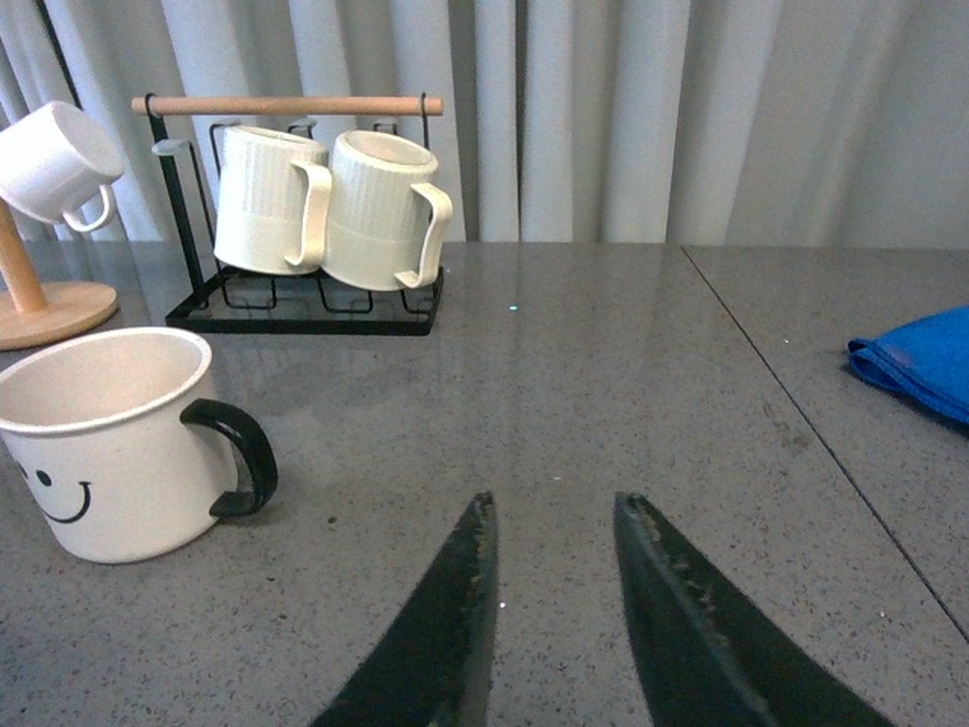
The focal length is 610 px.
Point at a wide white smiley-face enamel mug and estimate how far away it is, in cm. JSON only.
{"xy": [99, 446], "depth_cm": 25.2}
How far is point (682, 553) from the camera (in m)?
0.08
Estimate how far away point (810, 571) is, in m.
0.29
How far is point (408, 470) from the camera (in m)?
0.36
